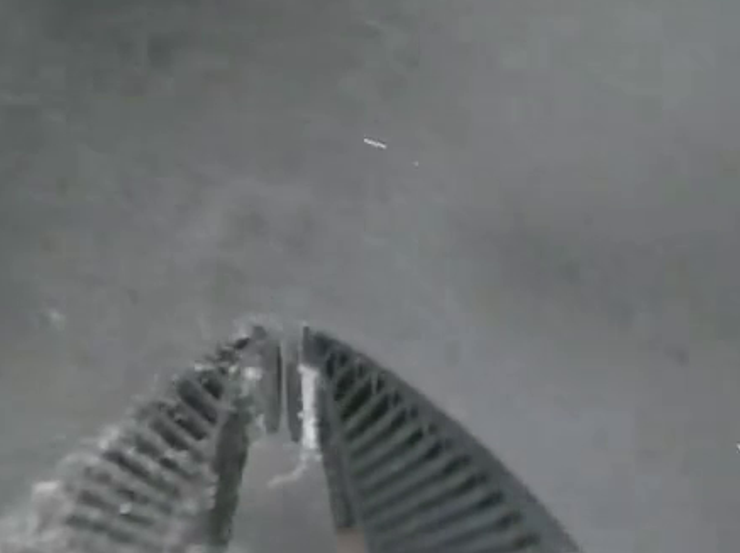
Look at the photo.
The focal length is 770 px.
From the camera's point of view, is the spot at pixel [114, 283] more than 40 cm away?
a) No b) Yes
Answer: a) No
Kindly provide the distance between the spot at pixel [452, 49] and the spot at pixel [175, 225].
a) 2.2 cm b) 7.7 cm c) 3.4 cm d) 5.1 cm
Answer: b) 7.7 cm
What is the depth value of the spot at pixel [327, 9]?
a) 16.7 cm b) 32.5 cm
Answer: a) 16.7 cm
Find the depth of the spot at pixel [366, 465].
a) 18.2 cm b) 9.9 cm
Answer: b) 9.9 cm
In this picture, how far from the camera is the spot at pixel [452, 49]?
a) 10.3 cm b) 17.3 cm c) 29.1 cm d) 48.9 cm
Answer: b) 17.3 cm
